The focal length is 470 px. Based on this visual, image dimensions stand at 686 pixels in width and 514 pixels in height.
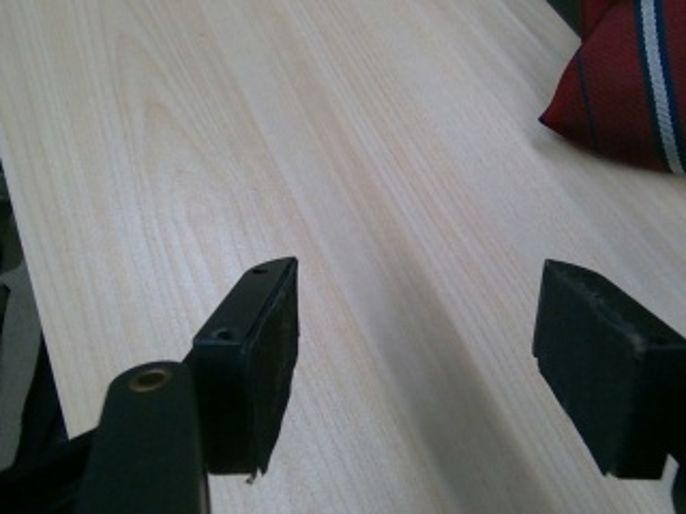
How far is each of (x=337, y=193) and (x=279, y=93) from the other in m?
0.052

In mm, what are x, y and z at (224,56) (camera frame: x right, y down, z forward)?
(-50, -85, 201)

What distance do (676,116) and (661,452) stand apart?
11.1 cm

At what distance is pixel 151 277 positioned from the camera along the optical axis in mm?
178

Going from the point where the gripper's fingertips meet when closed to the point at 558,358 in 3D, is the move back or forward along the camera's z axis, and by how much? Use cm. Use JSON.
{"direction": "back", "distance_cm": 2.2}

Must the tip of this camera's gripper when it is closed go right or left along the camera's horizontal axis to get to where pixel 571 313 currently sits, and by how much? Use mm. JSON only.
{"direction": "right", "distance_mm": 26}

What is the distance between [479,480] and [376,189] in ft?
0.333

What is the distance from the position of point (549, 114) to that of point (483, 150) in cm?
2.5

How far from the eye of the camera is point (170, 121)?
19.7cm

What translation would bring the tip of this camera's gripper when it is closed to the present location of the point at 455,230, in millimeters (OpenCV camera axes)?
(23, -16, 48)

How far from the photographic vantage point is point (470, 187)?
0.534 ft

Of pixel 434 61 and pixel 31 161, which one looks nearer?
pixel 434 61

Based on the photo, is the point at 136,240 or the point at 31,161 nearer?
the point at 136,240

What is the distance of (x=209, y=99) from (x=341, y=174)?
0.224ft

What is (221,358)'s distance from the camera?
69 millimetres

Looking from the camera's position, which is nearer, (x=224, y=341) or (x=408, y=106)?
(x=224, y=341)

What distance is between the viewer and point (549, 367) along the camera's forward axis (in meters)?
0.093

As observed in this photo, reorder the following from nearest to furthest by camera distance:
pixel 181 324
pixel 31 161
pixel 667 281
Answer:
pixel 667 281
pixel 181 324
pixel 31 161

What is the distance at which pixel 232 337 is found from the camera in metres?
0.071

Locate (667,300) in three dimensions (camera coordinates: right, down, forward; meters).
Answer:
(0.102, 0.014, 0.139)

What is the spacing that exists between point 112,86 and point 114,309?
0.100 metres

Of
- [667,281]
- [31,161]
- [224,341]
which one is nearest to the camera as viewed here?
[224,341]

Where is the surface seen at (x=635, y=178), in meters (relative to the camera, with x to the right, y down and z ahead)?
(0.100, -0.027, 0.152)

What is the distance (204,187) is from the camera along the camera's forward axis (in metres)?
0.184

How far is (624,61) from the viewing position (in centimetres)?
13.6

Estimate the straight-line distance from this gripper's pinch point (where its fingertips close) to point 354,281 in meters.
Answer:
0.051

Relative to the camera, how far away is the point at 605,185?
153 mm
